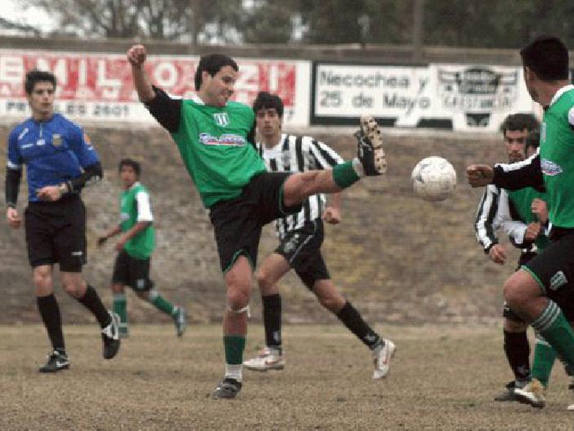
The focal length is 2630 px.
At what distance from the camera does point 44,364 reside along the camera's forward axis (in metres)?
21.3

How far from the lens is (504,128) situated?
16.9 metres

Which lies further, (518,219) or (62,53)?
(62,53)

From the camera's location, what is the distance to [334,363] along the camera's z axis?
75.2ft

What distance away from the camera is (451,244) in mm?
39593

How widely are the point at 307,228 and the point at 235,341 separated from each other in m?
4.61

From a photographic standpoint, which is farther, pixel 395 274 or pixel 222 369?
pixel 395 274

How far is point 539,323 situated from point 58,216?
27.7 ft

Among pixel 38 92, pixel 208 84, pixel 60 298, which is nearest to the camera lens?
pixel 208 84

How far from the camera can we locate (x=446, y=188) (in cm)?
1345

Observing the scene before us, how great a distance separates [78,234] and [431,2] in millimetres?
21392

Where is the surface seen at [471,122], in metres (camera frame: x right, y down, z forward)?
(2.83, -1.43, 40.31)

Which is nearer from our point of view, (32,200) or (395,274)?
(32,200)

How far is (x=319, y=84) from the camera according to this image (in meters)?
39.8

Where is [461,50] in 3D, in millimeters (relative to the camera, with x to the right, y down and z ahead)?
(2688, -2545, 40468)

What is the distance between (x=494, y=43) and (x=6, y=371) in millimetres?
21931

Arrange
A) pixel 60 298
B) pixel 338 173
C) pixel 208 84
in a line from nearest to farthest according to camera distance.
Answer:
pixel 338 173
pixel 208 84
pixel 60 298

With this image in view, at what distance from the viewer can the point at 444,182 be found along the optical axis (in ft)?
43.9

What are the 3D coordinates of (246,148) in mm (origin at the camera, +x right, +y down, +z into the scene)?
(-253, -418, 16406)

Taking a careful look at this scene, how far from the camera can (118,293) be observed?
1204 inches

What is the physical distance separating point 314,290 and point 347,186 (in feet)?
22.8

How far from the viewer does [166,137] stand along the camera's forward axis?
39.8 m

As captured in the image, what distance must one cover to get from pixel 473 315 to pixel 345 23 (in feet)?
16.5
